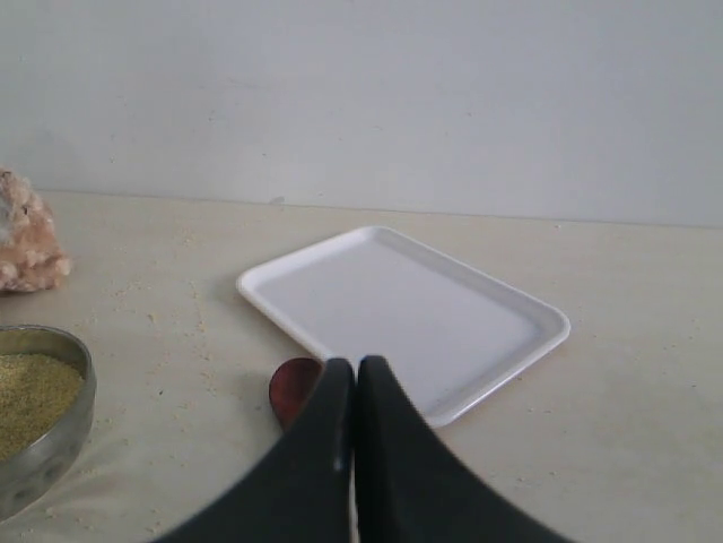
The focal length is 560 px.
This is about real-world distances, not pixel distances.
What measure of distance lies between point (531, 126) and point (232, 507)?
0.614 metres

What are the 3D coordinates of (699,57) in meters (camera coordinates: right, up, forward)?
(0.338, 0.190, 0.558)

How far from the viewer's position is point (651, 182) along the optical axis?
630 mm

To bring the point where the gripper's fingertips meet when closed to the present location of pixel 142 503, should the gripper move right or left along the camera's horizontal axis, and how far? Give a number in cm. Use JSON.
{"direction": "left", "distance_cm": 12.7}

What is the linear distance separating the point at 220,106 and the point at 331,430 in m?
0.635

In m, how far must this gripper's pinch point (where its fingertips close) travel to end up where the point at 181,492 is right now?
0.268

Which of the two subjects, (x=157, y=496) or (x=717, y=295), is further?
(x=717, y=295)

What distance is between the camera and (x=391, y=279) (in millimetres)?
548

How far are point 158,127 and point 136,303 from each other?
0.270 m

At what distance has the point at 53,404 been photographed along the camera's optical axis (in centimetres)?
35.1

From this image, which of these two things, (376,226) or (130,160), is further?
(130,160)

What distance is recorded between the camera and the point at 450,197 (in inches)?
26.69

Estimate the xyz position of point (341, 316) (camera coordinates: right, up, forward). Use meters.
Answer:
(-0.016, -0.060, 0.494)

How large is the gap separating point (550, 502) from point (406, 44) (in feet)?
1.501

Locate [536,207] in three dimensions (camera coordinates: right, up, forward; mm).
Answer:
(211, 49, 667)

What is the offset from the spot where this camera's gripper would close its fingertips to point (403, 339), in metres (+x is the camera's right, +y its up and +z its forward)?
(0.038, -0.044, 0.344)

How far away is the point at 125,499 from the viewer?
33.4cm

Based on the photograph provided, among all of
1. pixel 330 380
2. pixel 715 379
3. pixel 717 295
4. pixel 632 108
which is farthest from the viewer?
pixel 632 108

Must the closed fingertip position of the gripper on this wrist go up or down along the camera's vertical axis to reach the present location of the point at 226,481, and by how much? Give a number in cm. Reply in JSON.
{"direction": "down", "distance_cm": 11.1}

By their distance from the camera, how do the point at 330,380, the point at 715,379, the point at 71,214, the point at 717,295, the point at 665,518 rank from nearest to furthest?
1. the point at 330,380
2. the point at 665,518
3. the point at 715,379
4. the point at 717,295
5. the point at 71,214

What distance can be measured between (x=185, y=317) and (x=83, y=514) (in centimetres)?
19.6

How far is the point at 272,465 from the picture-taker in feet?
0.248

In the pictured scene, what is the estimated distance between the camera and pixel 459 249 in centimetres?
60.7

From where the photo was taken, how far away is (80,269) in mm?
575

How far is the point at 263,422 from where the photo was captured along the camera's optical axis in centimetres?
38.6
